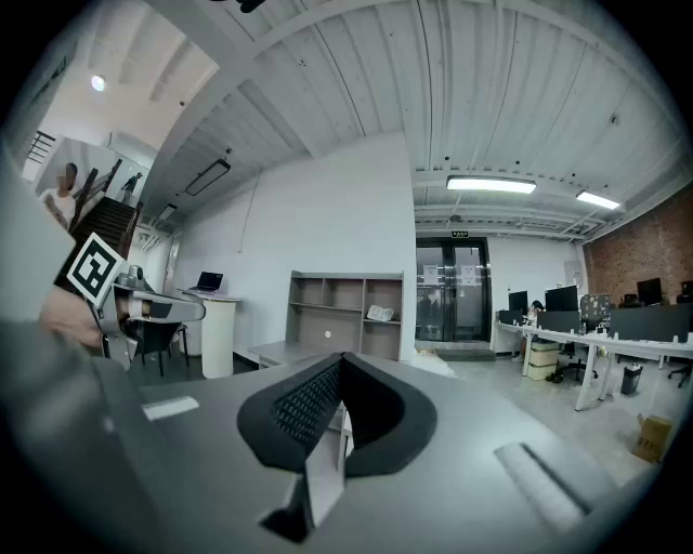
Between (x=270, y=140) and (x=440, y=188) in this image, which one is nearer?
(x=270, y=140)

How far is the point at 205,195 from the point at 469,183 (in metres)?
4.33

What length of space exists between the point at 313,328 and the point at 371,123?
2.09m

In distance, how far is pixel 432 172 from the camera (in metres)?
1.85

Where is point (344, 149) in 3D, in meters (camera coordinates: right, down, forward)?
(-0.009, -1.352, 1.536)

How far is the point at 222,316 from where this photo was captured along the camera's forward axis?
120.3 centimetres

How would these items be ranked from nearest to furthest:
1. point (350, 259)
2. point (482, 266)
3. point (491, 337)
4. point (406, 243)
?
point (406, 243), point (350, 259), point (491, 337), point (482, 266)

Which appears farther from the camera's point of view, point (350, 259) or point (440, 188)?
point (440, 188)

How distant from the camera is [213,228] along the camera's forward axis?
2.23 meters

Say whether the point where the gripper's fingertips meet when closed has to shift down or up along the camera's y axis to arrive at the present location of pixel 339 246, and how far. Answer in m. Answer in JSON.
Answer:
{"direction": "up", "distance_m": 0.278}

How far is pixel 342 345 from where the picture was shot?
1.18m

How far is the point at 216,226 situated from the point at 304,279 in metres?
2.13

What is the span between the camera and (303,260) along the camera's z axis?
143.5 cm

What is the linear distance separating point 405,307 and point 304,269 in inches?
34.86

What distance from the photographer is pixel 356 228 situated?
4.271 feet

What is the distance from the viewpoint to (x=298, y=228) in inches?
60.14

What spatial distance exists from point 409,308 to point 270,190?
6.717 ft

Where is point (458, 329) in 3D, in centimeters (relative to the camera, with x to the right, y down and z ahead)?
(244.8, 122.1, 303.0)

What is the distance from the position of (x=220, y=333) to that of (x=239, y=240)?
3.958 feet

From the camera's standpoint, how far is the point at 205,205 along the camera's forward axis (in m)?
2.65

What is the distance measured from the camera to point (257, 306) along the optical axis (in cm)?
155.3

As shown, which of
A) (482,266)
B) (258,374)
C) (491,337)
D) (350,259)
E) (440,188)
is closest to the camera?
(258,374)

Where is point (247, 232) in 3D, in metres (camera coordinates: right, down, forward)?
(-1.230, -0.517, 1.833)

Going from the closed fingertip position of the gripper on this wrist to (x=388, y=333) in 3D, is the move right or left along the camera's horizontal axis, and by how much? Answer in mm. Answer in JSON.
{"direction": "right", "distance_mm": 302}

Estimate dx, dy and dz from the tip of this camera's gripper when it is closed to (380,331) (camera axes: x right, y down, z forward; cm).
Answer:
(25.3, 35.9, 99.4)

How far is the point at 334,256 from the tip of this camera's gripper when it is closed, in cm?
124.0

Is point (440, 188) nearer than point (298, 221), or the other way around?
point (298, 221)
